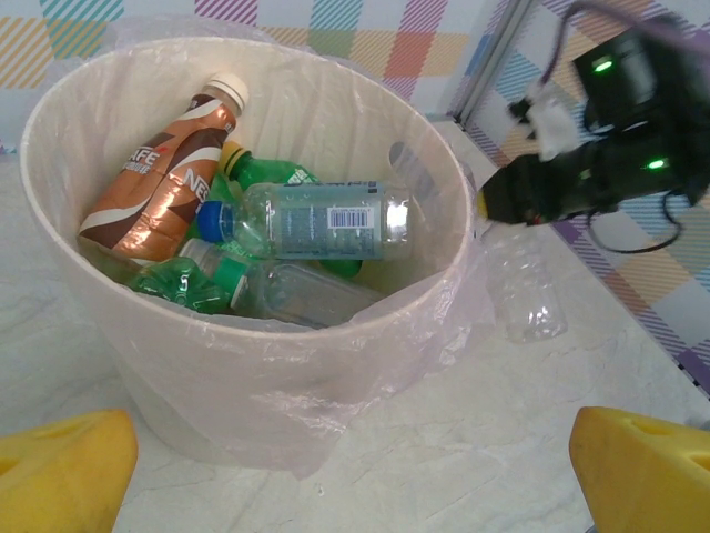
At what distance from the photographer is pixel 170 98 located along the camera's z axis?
0.333 m

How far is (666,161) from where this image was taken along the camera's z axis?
0.313 metres

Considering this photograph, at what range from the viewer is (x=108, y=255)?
0.928 feet

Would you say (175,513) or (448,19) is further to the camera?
(448,19)

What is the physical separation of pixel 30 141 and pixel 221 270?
0.140 metres

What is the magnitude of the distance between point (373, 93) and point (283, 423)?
0.265 metres

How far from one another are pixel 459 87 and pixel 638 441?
99.2 cm

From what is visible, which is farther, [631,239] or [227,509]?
[631,239]

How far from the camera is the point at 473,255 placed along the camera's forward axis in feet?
0.865

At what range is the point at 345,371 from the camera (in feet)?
0.645

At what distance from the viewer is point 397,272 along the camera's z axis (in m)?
0.340

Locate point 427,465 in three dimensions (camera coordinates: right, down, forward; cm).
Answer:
(8.6, 21.5, 47.1)

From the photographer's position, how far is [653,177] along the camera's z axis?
1.063ft

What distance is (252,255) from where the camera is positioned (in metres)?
0.328

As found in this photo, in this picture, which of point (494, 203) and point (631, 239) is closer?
point (494, 203)

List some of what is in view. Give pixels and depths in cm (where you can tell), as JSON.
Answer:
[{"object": "brown bottle", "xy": [166, 167], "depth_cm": 29.3}, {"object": "clear bottle", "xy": [322, 222]}]

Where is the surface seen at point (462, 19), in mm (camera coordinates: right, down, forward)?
(211, -463, 805)

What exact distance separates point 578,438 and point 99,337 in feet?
1.607
